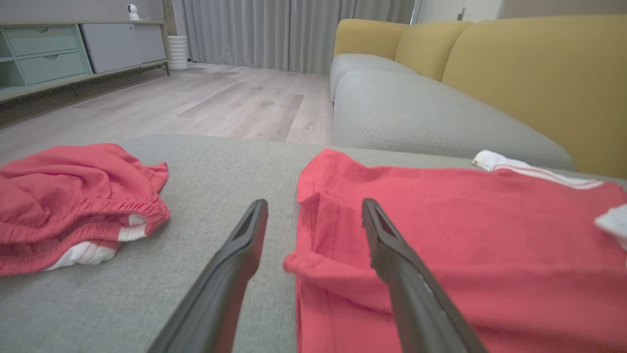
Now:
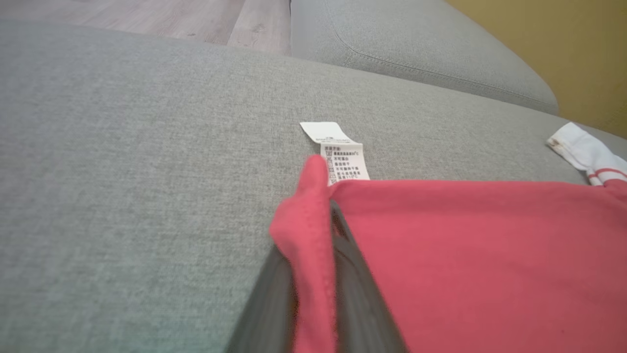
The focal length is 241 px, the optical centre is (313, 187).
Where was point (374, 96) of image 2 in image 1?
[380, 163]
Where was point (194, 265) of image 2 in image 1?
[288, 225]
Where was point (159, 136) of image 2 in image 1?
[269, 183]
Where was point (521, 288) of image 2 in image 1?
[449, 244]
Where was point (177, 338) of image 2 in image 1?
[284, 244]
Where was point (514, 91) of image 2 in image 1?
[520, 154]
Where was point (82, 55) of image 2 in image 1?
[227, 151]
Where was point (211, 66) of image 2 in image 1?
[288, 153]
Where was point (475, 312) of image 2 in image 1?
[416, 249]
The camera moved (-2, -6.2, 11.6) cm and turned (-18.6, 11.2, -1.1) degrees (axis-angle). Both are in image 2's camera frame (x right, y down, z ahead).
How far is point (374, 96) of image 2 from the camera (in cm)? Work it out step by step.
In image 1: (380, 163)
Lens distortion: small
Without the rotation = (380, 163) rotated by (18.6, -11.2, 1.1) degrees = (336, 81)
Parallax in x = 336 - 374 = -38 px
Pixels from centre = 336 - 313 = 23 px
Depth = (focal length × move right - pixels from centre × move ahead) / parallax = (241 × (-2) - 23 × 11.6) / (-38) = (-482 - 266.8) / (-38) = -748.8 / (-38) = 19.7 cm
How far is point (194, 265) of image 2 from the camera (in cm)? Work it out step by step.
In image 1: (288, 225)
Lens distortion: small
Without the rotation = (288, 225) rotated by (18.6, -11.2, 1.1) degrees = (238, 145)
Parallax in y = 145 - 265 = -120 px
Pixels from centre = 145 - 187 = -42 px
Depth = (focal length × move down - pixels from centre × move ahead) / parallax = (241 × (-6.2) - (-42) × 11.6) / (-120) = (-1494.2 - (-487.2)) / (-120) = -1007 / (-120) = 8.4 cm
